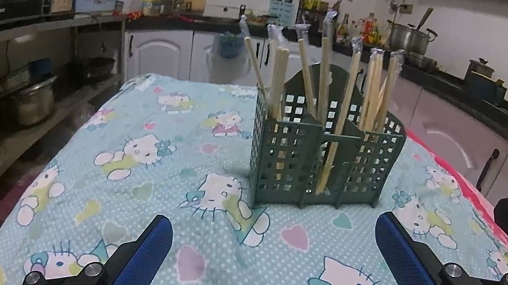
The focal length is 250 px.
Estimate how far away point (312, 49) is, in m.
1.406
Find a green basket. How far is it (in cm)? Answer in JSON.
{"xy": [290, 150], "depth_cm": 26.0}
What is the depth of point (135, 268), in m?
0.072
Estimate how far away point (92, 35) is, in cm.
110.1
